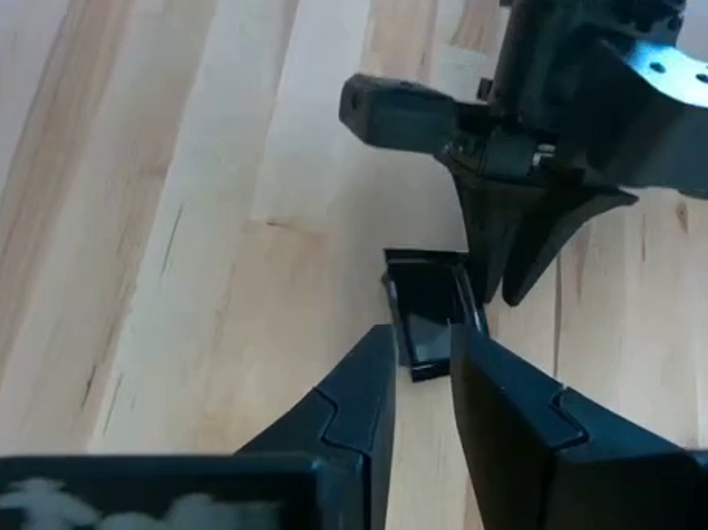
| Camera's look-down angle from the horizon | 73° |
